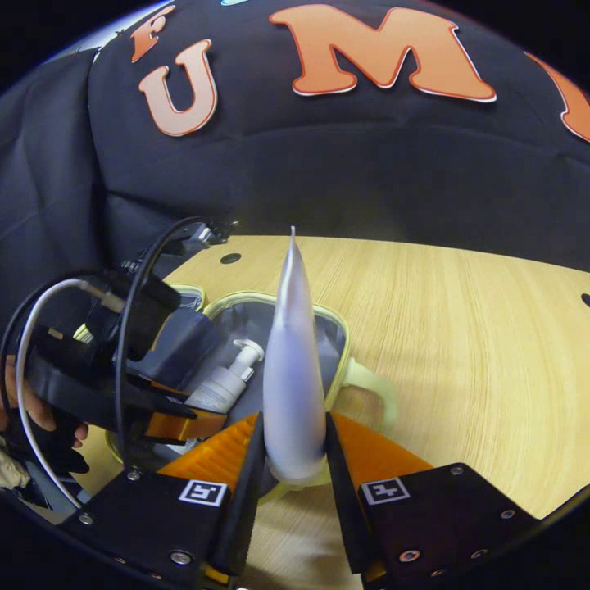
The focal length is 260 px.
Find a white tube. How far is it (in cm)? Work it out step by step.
Location: (292, 388)
Endpoints: (265, 355), (317, 355)
Apparent span = 317 − 265 = 52 px
Physical span ≈ 2.4 cm
Depth = focal length × physical span ÷ apparent span = 260 × 2.4 ÷ 52 = 12.0 cm
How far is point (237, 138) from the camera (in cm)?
45.5
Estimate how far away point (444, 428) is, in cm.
22.5
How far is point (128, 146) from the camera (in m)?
0.54
